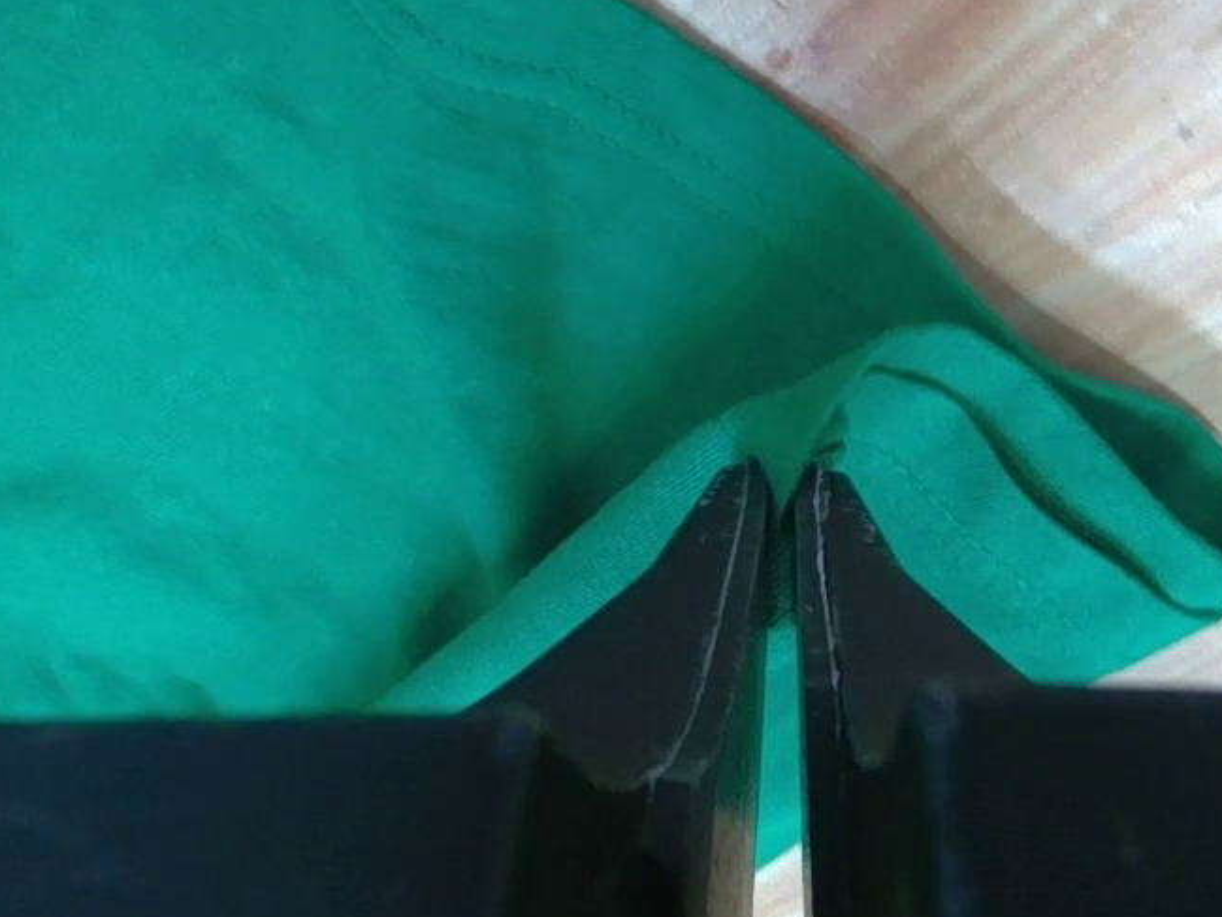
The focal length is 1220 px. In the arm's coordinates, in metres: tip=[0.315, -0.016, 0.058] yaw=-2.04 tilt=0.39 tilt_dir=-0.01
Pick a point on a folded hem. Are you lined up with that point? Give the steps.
Folded hem: pixel (917, 458)
Spot straight below the gripper: (827, 319)
Gap right in the picture ~ 0.016 m
Gap up in the picture ~ -0.019 m
Picture right, in the arm's axes = (cos(yaw), sin(yaw)) = (cos(-2.04), sin(-2.04)) = (-0.452, -0.892)
Picture up, in the arm's axes = (-sin(yaw), cos(yaw)) = (0.892, -0.452)
Move = gap right * picture right + gap up * picture up = 0.016 * (-0.452, -0.892) + (-0.019) * (0.892, -0.452) = (-0.024, -0.006) m
Target = tip + move = (0.315, -0.016) + (-0.024, -0.006) = (0.291, -0.022) m
Length of the move = sqrt((-0.024)**2 + (-0.006)**2) = 0.025 m
Lined up (within 0.02 m)? 0.025 >= 0.02, so no
